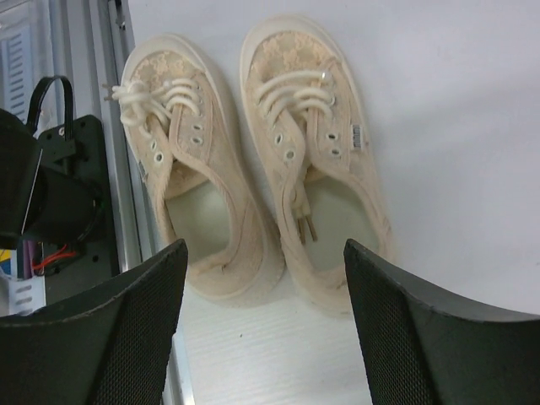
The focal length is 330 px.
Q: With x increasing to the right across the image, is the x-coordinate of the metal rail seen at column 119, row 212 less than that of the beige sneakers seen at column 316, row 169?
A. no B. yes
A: B. yes
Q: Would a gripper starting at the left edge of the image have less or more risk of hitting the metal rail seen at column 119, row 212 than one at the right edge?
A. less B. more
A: B. more
